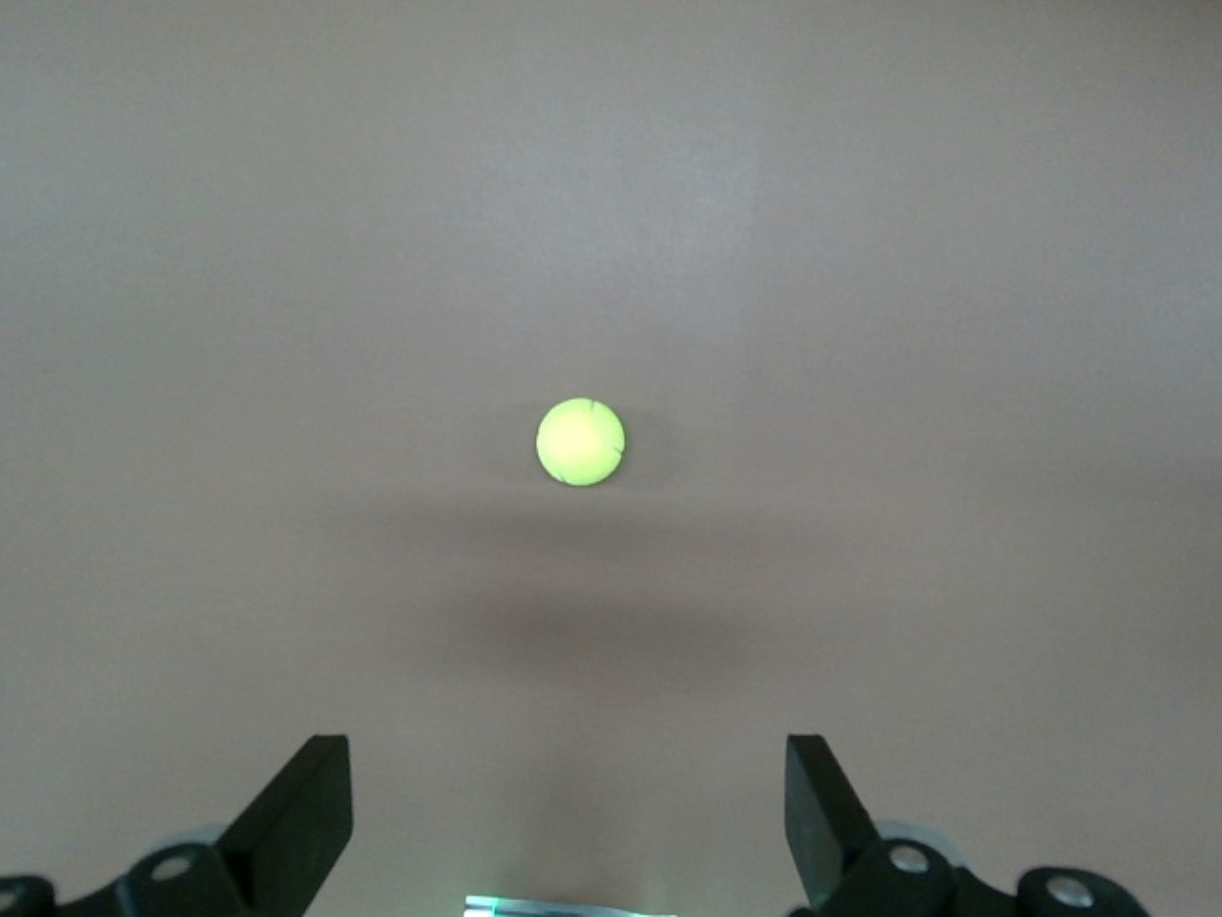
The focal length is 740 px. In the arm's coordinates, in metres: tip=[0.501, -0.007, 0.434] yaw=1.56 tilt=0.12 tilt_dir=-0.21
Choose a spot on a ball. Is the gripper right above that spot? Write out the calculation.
Ball: at (583, 440)
Where the gripper would land: (615, 438)
Error right in the image: about -0.025 m
Error up in the image: about 0.000 m
Image right, in the arm's axes = (cos(yaw), sin(yaw)) = (cos(1.56), sin(1.56)) = (0.011, 1.000)
Image up, in the arm's axes = (-sin(yaw), cos(yaw)) = (-1.000, 0.011)
Move = error right * image right + error up * image up = -0.025 * (0.011, 1.000) + 0.000 * (-1.000, 0.011) = (0.000, -0.025) m
New position = tip + move = (0.501, -0.007) + (0.000, -0.025) = (0.501, -0.032) m
Distance to move = sqrt(0.000^2 + (-0.025)^2) = 0.025 m
Lined up (within 0.02 m)? 0.025 >= 0.02, so no
